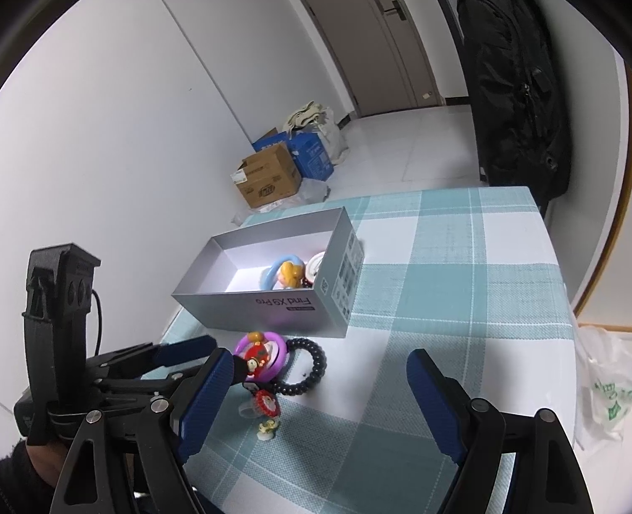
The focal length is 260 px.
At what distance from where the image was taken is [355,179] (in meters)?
1.331

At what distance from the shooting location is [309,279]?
25.0 cm

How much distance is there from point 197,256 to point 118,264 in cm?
78.8

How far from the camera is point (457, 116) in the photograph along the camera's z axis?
1.544 m

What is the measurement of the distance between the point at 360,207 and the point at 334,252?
0.511 feet

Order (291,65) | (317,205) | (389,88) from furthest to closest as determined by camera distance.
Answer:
1. (389,88)
2. (291,65)
3. (317,205)

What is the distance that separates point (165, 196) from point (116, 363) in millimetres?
998

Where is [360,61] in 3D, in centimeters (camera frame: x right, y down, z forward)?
(39.0, -181.0, 184.6)

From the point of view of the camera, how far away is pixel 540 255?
0.161m

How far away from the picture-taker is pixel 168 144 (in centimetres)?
91.9

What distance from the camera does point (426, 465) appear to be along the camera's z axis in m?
0.102

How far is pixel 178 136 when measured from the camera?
3.142 ft

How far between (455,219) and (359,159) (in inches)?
55.24

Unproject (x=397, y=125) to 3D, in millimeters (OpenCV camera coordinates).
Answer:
(625, -1039, 1770)

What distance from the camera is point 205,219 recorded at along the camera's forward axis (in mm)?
1115

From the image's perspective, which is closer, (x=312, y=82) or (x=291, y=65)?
(x=291, y=65)

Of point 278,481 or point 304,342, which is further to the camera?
point 304,342

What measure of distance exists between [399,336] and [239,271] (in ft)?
0.756

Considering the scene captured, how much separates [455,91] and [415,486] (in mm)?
2532

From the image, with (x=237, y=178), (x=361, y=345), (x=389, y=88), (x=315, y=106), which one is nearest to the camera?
(x=361, y=345)

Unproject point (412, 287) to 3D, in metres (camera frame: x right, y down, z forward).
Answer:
(0.081, 0.024, 0.207)

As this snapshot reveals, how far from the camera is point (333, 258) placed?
195 millimetres

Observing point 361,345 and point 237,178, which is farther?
point 237,178
